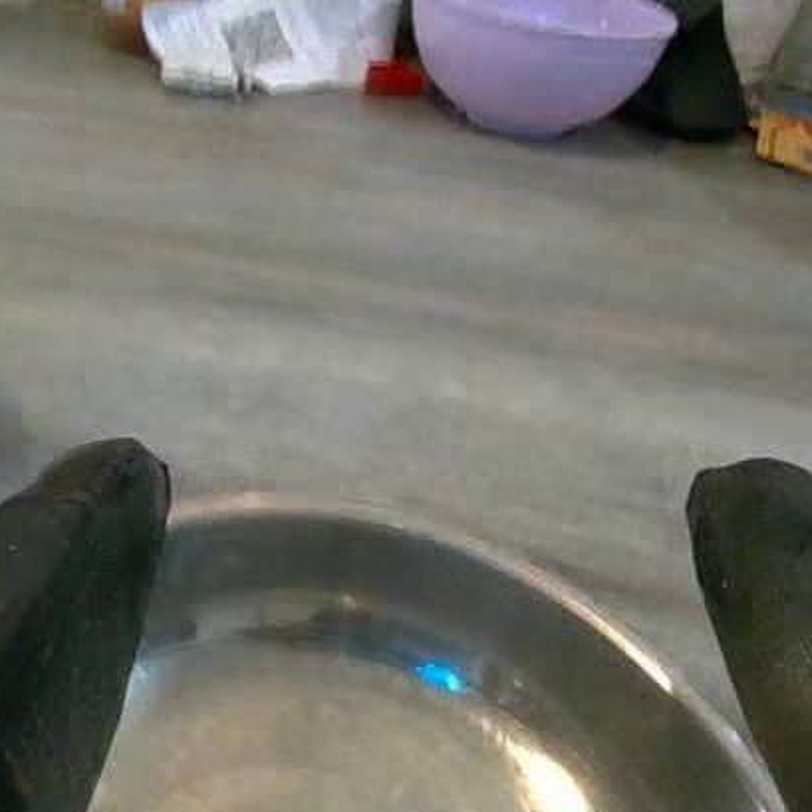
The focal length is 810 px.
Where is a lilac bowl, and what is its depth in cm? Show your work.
Position in the image: (541, 52)
Edge pixels: (421, 53), (662, 53)
Size in pixels = 662 - 421 = 241 px
True size ≈ 12.1 cm
Depth = focal length × true size / size in pixels = 810 × 12.1 / 241 = 40.7 cm
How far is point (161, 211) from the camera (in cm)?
31.9
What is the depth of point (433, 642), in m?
0.159
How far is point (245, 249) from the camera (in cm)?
30.6
